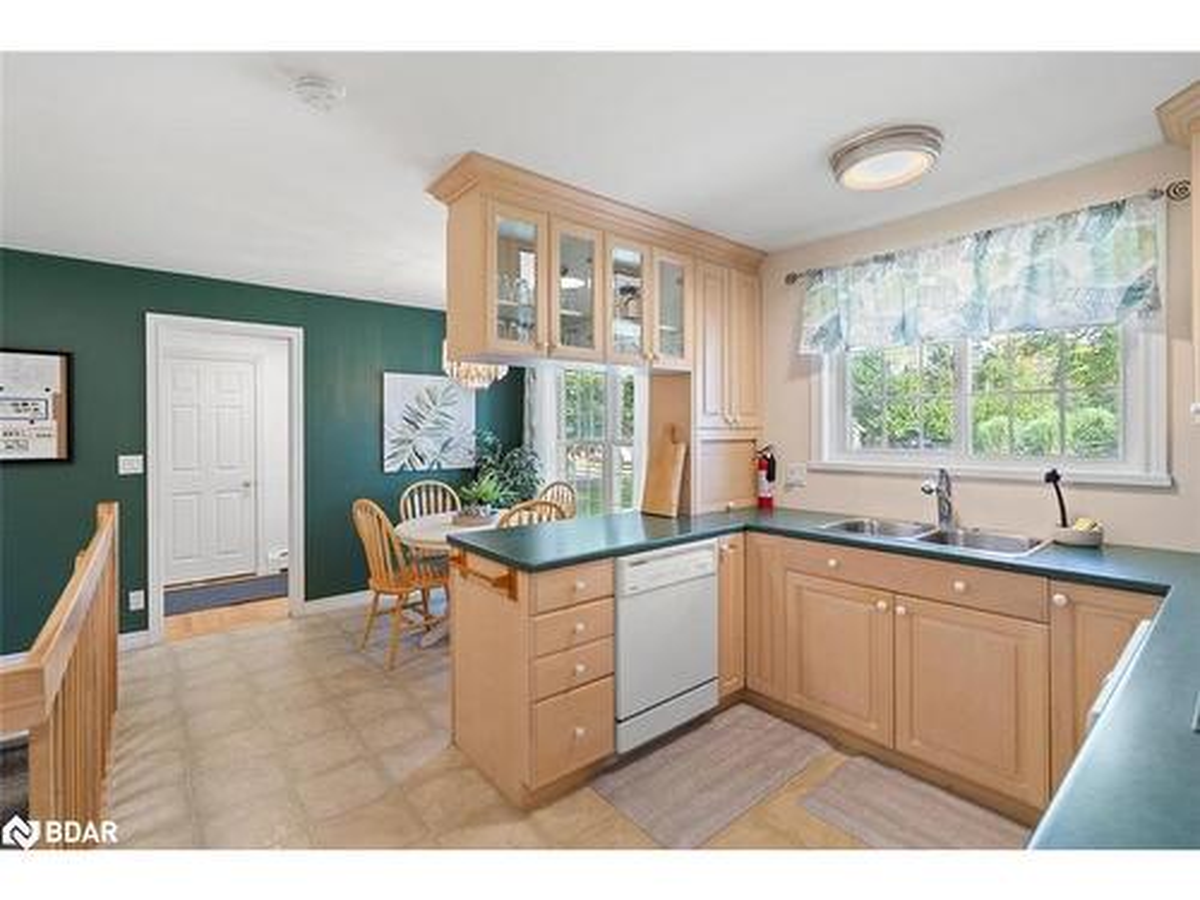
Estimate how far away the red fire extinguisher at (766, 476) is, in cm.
320.3
